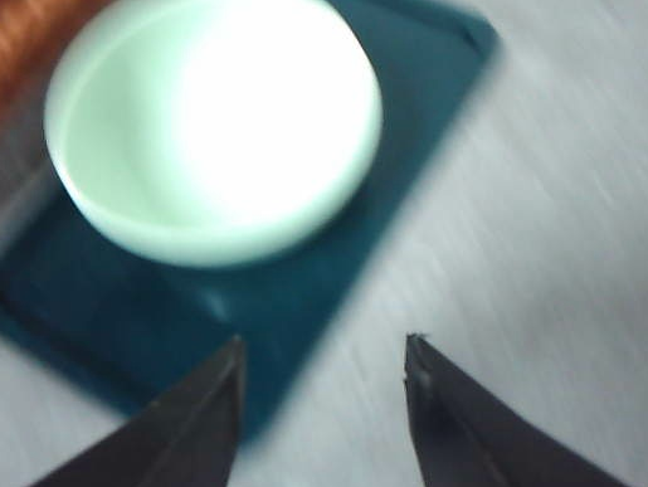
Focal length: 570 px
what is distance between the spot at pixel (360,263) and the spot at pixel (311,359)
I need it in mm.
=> 49
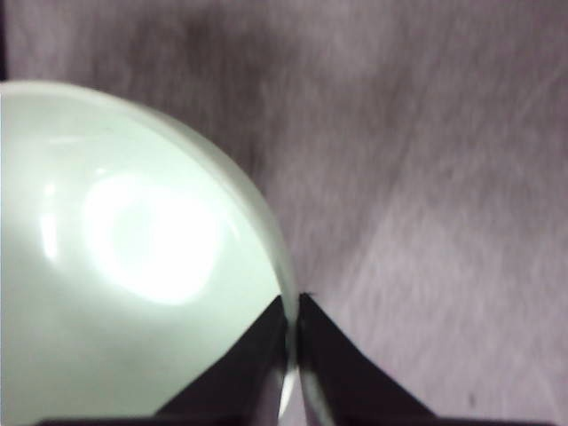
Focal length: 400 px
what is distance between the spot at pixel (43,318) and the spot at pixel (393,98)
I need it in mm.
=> 154
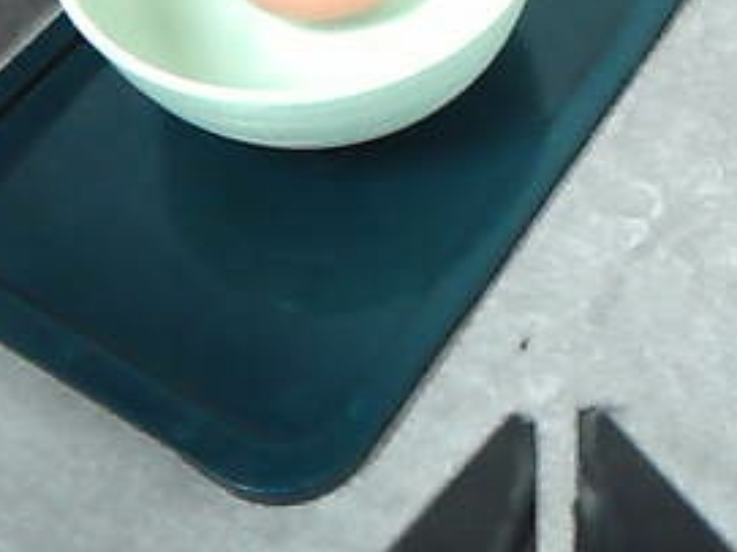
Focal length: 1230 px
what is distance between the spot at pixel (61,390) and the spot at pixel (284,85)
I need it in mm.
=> 106
